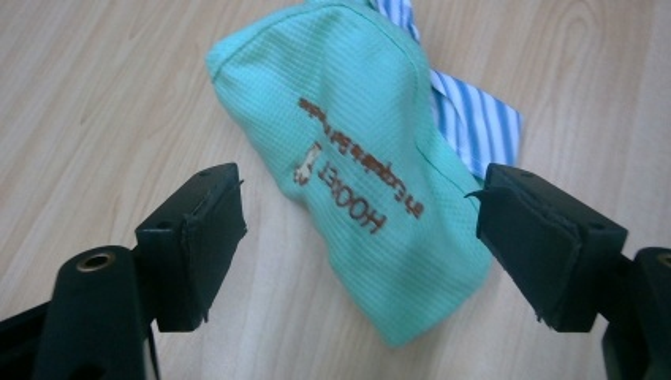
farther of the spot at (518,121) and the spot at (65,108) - the spot at (65,108)
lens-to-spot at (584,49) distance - 7 in
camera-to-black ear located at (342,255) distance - not visible
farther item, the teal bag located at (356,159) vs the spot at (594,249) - the teal bag located at (356,159)
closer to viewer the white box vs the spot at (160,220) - white box not found
